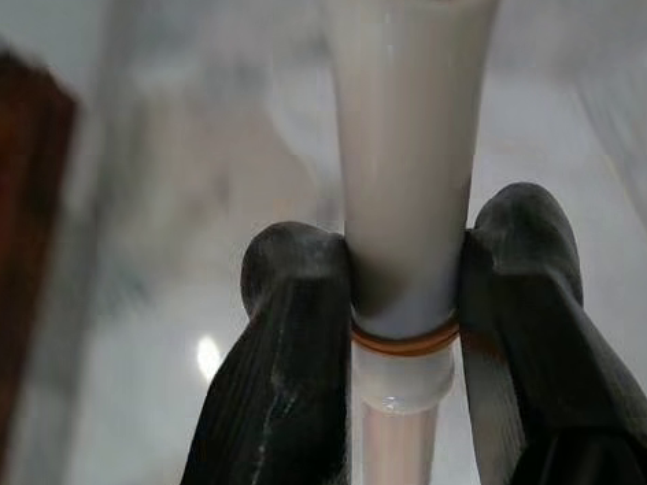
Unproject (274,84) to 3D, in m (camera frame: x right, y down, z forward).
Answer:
(-0.083, -0.273, 0.962)

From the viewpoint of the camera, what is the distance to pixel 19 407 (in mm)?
842

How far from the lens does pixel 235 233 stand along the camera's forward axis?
0.888m

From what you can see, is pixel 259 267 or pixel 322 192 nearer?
pixel 259 267

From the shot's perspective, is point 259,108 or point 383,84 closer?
point 383,84

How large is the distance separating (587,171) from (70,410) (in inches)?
32.85

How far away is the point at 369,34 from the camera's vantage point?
64 mm

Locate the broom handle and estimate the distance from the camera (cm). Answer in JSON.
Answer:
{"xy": [402, 139], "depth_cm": 7.5}

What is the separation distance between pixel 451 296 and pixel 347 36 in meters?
0.052

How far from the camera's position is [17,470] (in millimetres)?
832

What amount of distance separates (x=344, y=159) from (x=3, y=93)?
3.389 ft

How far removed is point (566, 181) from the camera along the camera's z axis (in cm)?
71.9

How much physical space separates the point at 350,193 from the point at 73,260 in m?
0.944

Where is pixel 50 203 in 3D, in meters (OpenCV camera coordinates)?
(-0.428, -0.063, 0.912)

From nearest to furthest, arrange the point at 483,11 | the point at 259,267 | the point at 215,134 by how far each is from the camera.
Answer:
the point at 483,11, the point at 259,267, the point at 215,134

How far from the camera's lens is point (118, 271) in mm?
969

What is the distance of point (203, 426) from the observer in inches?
2.52

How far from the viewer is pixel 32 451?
0.848 m
